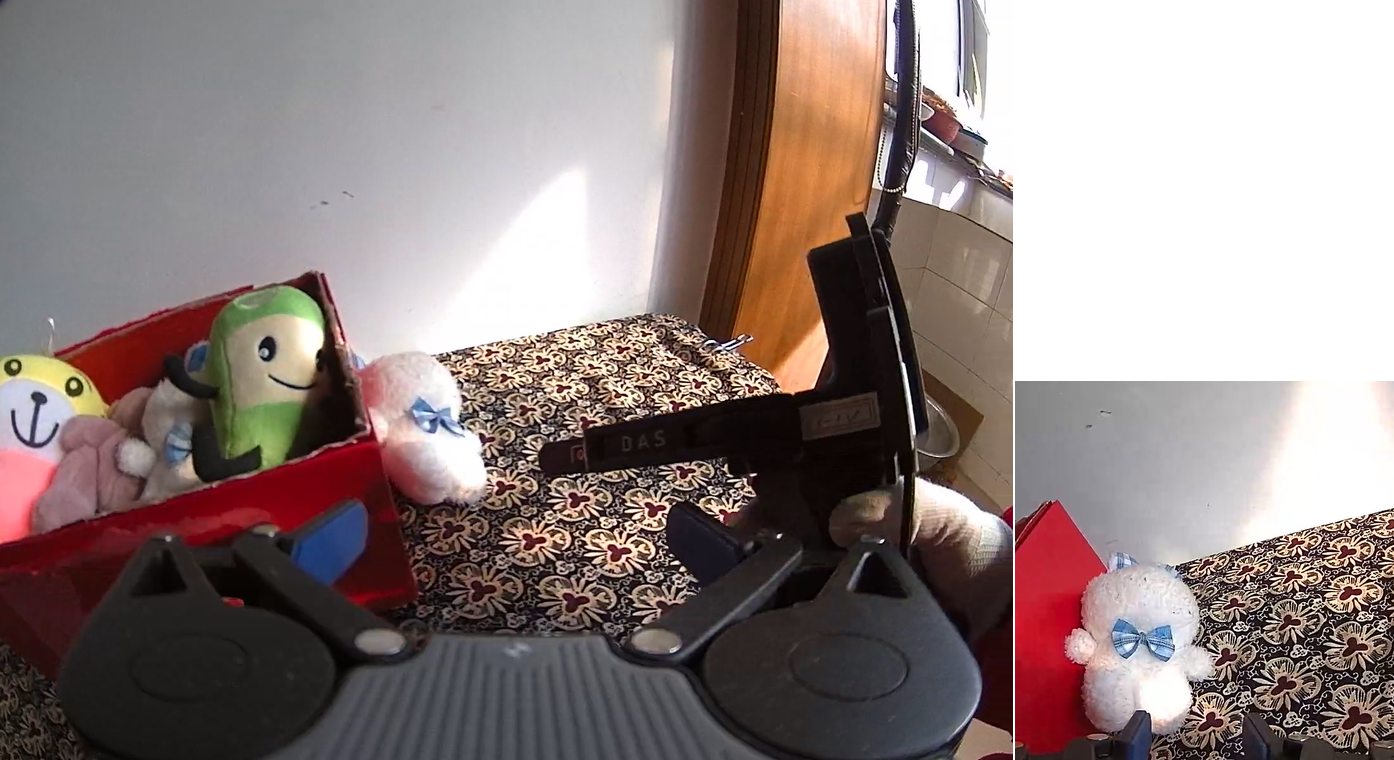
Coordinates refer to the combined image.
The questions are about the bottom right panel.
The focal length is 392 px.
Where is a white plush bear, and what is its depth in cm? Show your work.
Location: (1141, 645)
Endpoints: (1074, 661), (1197, 630)
Size in pixels = √((1197 − 1074)² + (661 − 630)²) = 127 px
True size ≈ 8.9 cm
Distance from the camera = focal length × true size ÷ size in pixels = 392 × 8.9 ÷ 127 = 27.5 cm
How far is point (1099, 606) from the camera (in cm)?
25.7
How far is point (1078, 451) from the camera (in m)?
0.35
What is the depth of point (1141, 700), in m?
0.23
